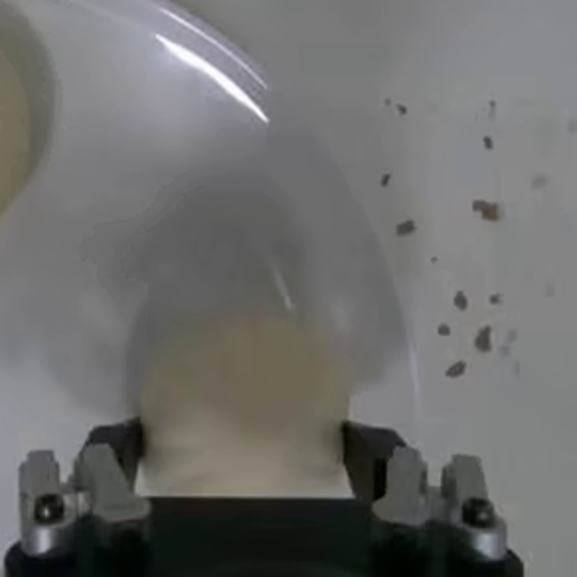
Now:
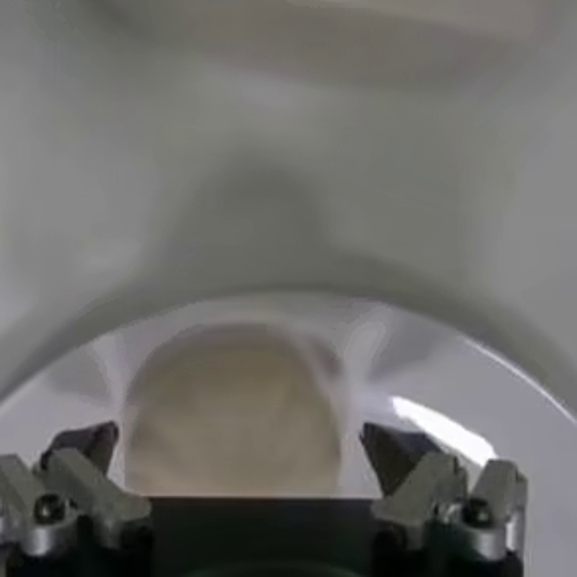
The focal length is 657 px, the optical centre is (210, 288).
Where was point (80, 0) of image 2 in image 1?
out of view
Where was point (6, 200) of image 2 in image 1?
out of view
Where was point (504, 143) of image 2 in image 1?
out of view
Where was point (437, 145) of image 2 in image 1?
out of view
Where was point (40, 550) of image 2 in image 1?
on the gripper
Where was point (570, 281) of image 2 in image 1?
[317, 3]
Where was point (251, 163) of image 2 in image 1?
out of view
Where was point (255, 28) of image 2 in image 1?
out of view
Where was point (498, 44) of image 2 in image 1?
out of view
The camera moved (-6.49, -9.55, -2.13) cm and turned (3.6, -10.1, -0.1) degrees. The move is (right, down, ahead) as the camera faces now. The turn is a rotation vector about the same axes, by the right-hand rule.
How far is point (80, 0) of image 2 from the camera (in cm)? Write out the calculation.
Same point in image 1: out of view, so can't triangulate
Estimated depth ≈ 27.6 cm
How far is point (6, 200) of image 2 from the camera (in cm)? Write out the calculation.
Same point in image 1: out of view, so can't triangulate
Estimated depth ≈ 26.6 cm
